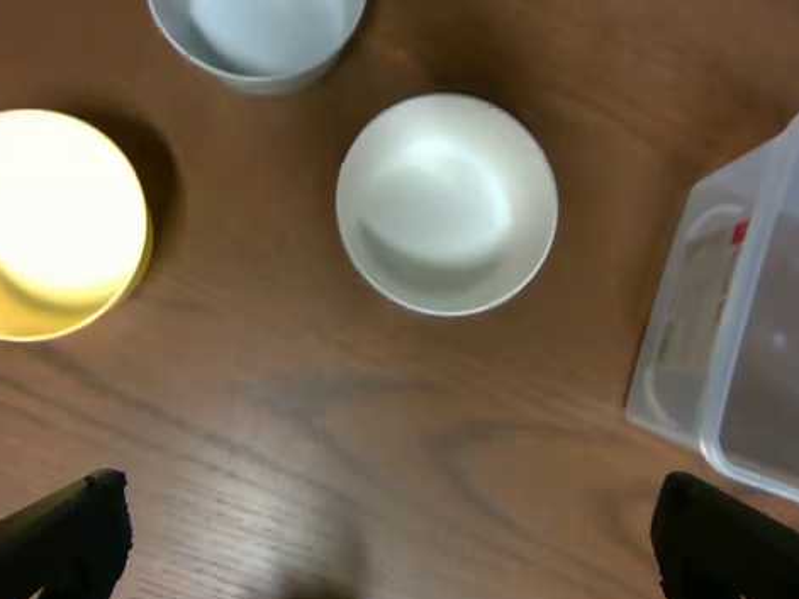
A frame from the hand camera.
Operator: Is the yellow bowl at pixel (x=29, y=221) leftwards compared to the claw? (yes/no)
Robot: Yes.
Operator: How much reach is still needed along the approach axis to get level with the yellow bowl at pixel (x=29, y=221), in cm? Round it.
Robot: 24
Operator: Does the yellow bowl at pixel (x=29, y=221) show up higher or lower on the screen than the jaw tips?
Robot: Higher.
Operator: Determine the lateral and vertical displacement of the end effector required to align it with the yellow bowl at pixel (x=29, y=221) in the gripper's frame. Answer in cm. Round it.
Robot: left 20 / down 2
